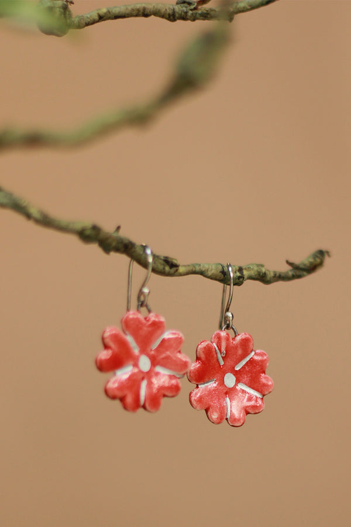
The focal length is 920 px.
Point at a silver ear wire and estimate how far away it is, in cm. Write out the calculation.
Position in the image: (226, 312)
Opposite edges: (226, 329), (229, 263)
Span in the image = √((229 − 226)² + (329 − 263)²) = 66 px
True span ≈ 1.7 cm
Distance from the camera = focal length × true span / span in the image = 920 × 1.7 / 66 = 23.7 cm
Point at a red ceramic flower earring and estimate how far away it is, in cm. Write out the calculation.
Position in the image: (142, 354)
Opposite edges: (144, 247), (145, 409)
Span in the image = √((145 − 144)² + (409 − 247)²) = 162 px
True span ≈ 3.6 cm
Distance from the camera = focal length × true span / span in the image = 920 × 3.6 / 162 = 20.4 cm
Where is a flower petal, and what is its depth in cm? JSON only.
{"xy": [126, 389], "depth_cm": 19.9}
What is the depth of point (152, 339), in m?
0.205
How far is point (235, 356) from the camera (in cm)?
22.3
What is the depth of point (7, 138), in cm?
16.4
